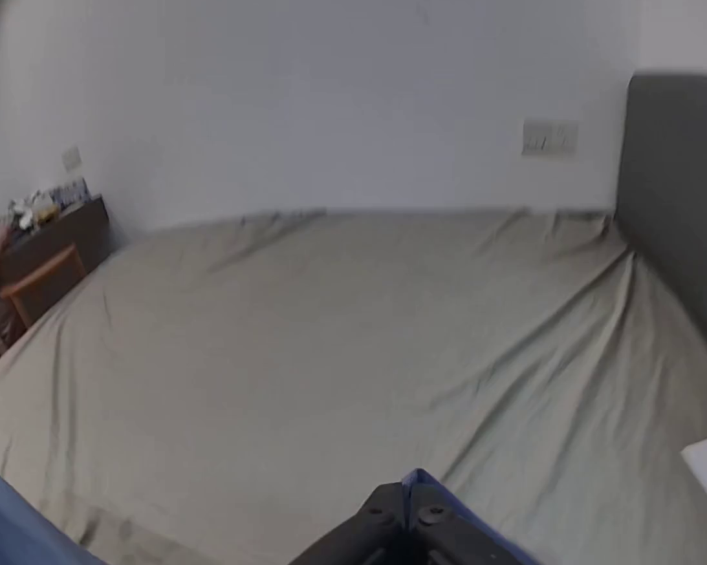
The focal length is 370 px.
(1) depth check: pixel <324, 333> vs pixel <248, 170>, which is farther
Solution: pixel <248, 170>
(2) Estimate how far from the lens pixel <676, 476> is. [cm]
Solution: 29.0
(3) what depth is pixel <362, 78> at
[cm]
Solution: 107.9
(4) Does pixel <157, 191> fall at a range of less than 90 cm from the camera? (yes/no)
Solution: No
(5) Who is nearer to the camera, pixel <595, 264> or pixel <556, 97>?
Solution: pixel <595, 264>
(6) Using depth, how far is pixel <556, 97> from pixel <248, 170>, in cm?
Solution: 109.7
